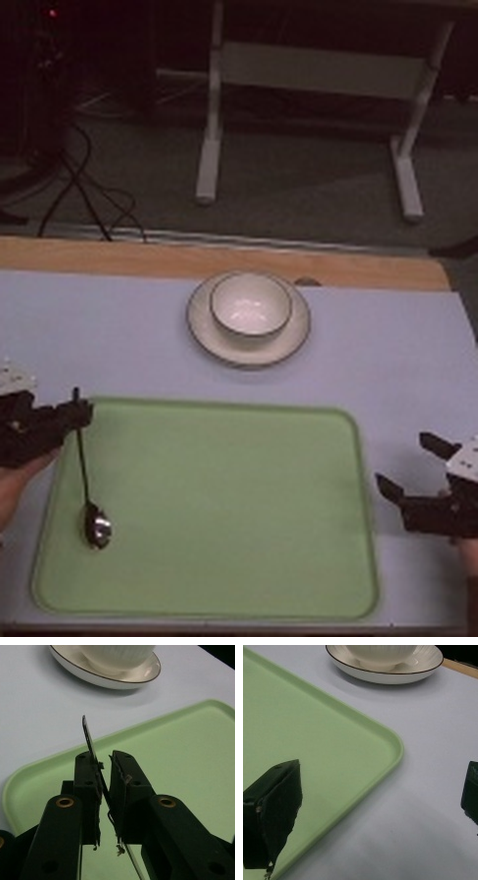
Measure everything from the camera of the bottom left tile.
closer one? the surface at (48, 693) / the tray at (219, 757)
Going with the surface at (48, 693).

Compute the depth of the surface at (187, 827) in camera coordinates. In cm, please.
Approximately 6.4 cm.

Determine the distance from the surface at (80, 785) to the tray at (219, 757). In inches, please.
10.6 in

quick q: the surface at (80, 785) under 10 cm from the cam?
yes

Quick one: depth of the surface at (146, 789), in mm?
The camera is 80 mm from the surface at (146, 789).

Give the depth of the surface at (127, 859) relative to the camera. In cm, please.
16.8 cm, roughly.

